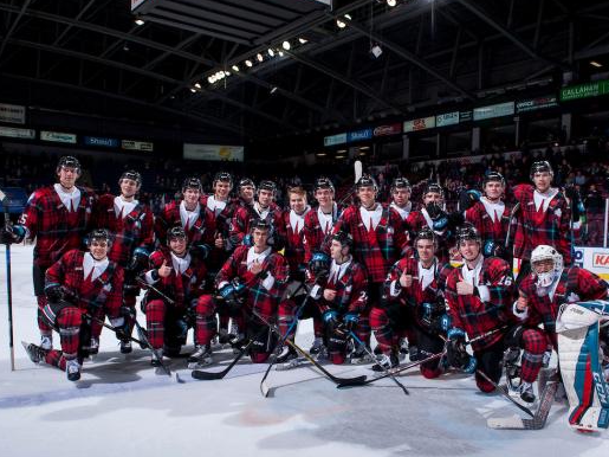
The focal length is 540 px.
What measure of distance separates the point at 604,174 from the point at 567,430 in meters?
14.3

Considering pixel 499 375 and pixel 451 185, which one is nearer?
pixel 499 375

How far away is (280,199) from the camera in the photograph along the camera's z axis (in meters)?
26.2

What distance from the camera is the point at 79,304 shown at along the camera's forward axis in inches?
157

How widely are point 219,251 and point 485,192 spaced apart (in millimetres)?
2406

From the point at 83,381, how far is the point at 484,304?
2.65 meters

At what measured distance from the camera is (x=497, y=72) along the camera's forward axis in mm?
21041

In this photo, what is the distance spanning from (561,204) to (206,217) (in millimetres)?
3033

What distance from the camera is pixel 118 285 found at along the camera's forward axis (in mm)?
4137

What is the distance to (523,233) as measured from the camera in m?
4.35

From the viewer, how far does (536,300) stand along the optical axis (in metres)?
3.25

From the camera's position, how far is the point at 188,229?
4.91 m

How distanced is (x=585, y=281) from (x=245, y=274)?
2447mm

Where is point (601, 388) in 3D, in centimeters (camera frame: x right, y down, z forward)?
(145, 78, 258)

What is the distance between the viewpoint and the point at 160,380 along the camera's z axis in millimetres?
3674

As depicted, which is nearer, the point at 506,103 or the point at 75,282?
the point at 75,282

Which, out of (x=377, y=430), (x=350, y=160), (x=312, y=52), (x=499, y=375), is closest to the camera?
(x=377, y=430)

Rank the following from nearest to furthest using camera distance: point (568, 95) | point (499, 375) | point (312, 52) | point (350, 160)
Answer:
point (499, 375) → point (568, 95) → point (312, 52) → point (350, 160)

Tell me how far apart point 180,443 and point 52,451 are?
1.78ft

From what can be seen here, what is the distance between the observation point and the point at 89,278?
13.1ft

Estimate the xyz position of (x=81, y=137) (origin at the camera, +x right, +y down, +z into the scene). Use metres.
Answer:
(-11.36, -4.60, 28.32)

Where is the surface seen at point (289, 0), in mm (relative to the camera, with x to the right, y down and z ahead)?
(-302, -4547, 10952)

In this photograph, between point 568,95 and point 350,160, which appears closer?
point 568,95
